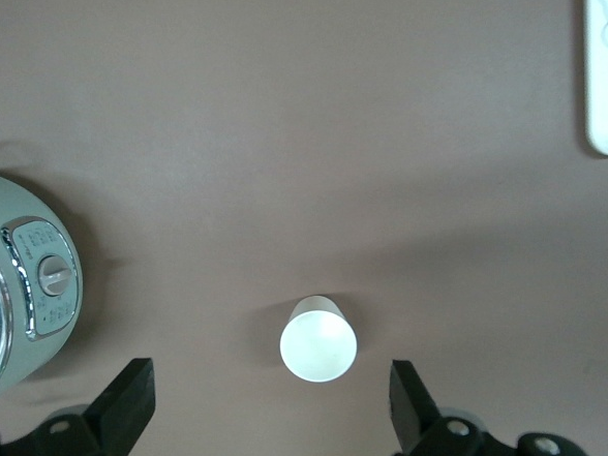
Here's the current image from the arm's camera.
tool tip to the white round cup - 249 mm
